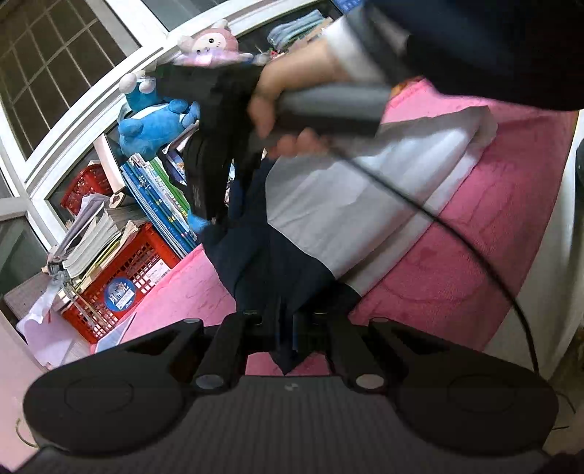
**Question:** Need to know the nearer one: pixel (274, 34) or pixel (120, 240).
a. pixel (274, 34)
b. pixel (120, 240)
**Answer:** b.

**Question:** Need to know the nearer one: pixel (373, 262) or pixel (133, 51).
a. pixel (133, 51)
b. pixel (373, 262)
**Answer:** b.

**Question:** Need to know the nearer one: pixel (371, 265) or pixel (134, 222).
a. pixel (371, 265)
b. pixel (134, 222)
**Answer:** a.

**Question:** What's the distance from my viewpoint to pixel (73, 312)?
a. 51.3 cm
b. 29.5 cm
**Answer:** a.

**Question:** How much distance lies between pixel (274, 34) and pixel (371, 265), point to point?
a. 172.3 cm
b. 85.5 cm
c. 42.4 cm
**Answer:** b.

